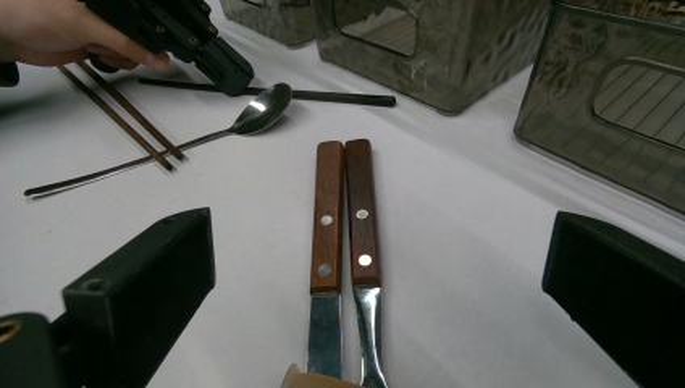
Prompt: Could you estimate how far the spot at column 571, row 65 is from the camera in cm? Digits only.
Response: 17

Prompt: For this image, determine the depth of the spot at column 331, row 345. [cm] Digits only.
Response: 14

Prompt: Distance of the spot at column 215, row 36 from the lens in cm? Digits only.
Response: 28

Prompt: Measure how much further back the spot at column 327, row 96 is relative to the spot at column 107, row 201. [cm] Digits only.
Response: 5

